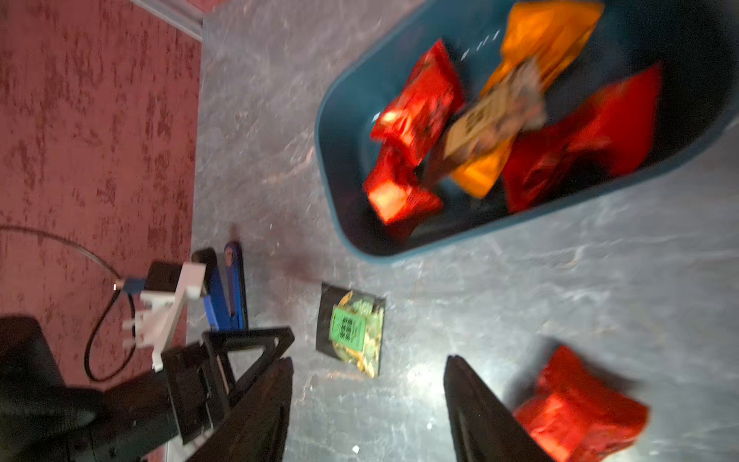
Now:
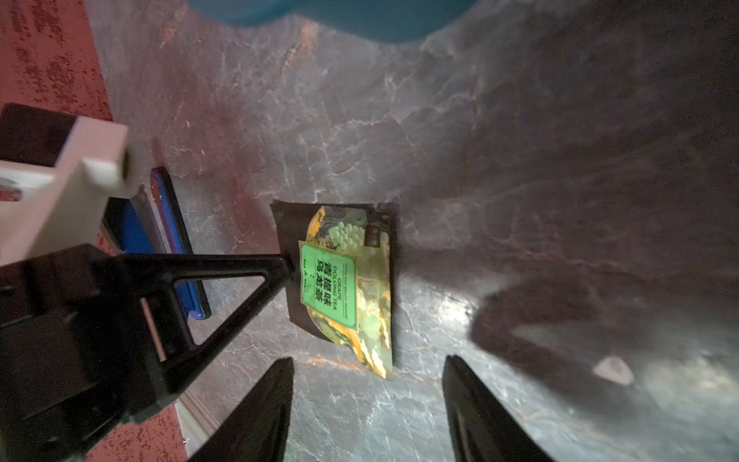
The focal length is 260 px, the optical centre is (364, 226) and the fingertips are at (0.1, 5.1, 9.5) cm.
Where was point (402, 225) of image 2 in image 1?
[389, 307]
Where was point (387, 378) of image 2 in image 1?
[374, 379]
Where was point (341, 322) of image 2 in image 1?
[354, 348]
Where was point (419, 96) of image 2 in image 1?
[400, 261]
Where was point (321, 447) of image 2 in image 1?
[325, 435]
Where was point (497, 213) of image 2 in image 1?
[425, 308]
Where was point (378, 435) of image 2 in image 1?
[365, 417]
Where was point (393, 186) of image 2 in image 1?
[387, 290]
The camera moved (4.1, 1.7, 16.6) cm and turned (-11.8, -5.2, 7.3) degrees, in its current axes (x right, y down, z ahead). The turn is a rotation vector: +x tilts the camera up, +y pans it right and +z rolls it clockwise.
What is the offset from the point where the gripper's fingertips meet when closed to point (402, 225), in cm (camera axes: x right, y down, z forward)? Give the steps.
In image 1: (389, 307)
Lens distortion: small, but non-square pixels can throw off triangulation
Estimated depth ≈ 11.3 cm
Right of the camera = (x - centre x) · depth / focal length = (402 - 364) · 11.3 / 260 = 1.7 cm
Down from the camera = (y - centre y) · depth / focal length = (225 - 226) · 11.3 / 260 = 0.0 cm
From the fingertips = (right, down, depth) - fingertips = (1.7, 0.0, 11.3) - (0.1, 5.1, 9.5) = (1.6, -5.1, 1.8) cm
Is that point where the fingertips would close? no
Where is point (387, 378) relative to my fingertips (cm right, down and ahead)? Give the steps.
In image 1: (374, 379)
Lens distortion: small, but non-square pixels can throw off triangulation
Estimated depth ≈ 13.6 cm
Right of the camera ≈ 1.2 cm
Down from the camera ≈ 7.4 cm
From the fingertips = (right, down, depth) - fingertips = (1.2, 7.4, 13.6) - (0.1, 5.1, 9.5) = (1.1, 2.3, 4.1) cm
Is that point where the fingertips would close? no
